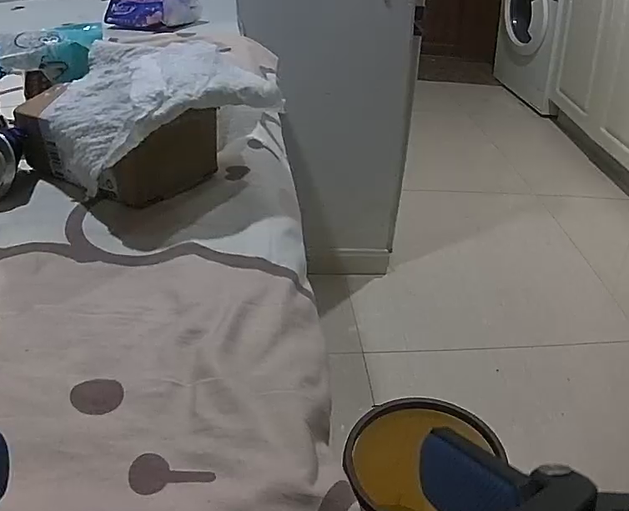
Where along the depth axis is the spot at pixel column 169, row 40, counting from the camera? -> 0.735 m
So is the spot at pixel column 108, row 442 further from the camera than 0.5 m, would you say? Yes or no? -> no
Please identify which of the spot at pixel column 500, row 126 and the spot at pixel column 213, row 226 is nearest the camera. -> the spot at pixel column 213, row 226
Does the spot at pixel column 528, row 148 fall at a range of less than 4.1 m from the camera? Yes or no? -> yes
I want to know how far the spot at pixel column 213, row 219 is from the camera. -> 0.397 m
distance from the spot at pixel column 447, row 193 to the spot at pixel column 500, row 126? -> 0.810 m
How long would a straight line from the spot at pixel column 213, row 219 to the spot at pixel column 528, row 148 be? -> 2.390 m
